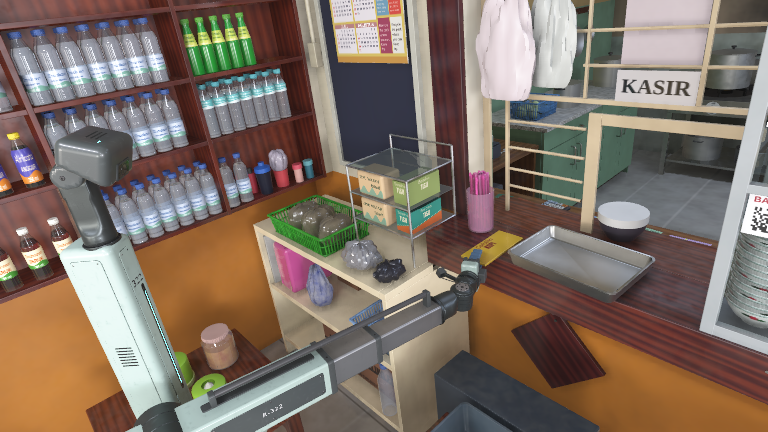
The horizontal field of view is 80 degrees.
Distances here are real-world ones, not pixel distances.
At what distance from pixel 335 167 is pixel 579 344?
56.30 inches

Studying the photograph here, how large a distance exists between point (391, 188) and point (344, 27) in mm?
736

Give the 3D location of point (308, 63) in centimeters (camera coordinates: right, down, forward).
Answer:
(-36.1, -73.0, 219.6)

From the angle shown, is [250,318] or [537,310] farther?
[250,318]

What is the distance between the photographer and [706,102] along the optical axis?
3801 millimetres

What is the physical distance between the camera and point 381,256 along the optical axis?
1.78m

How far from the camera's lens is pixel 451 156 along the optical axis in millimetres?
1729

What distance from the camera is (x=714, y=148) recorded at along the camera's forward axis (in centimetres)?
401.5

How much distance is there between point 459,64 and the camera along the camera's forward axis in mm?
1572

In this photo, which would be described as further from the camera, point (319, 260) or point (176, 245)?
point (176, 245)

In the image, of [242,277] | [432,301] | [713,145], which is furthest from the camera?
[713,145]

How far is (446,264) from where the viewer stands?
1700 millimetres

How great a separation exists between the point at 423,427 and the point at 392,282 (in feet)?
2.50

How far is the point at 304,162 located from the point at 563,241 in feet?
4.34

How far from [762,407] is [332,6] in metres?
2.01

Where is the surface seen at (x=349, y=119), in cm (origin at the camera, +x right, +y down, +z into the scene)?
(-16.3, -45.5, 216.4)

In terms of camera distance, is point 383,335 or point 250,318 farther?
point 250,318

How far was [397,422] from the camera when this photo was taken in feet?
6.40

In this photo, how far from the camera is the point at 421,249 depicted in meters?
1.87

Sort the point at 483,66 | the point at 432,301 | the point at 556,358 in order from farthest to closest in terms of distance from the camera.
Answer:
the point at 556,358 > the point at 483,66 > the point at 432,301

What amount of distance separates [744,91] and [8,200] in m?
4.86

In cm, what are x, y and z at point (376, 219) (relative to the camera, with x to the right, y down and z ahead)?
(-3.0, 1.4, 182.4)

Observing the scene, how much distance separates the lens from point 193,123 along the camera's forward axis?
1.98 m
